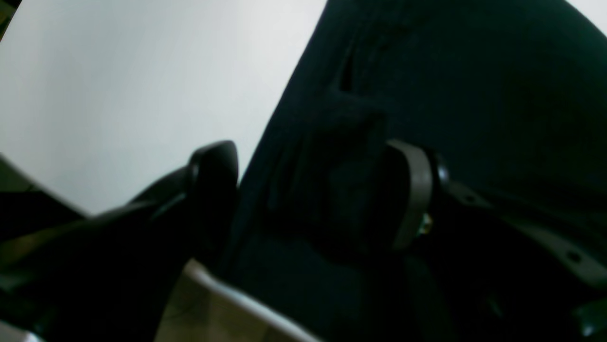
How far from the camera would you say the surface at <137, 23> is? 0.132 meters.
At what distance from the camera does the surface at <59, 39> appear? 0.133 meters.
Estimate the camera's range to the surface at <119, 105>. 0.136 meters.
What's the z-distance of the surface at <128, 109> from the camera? 0.136 meters.
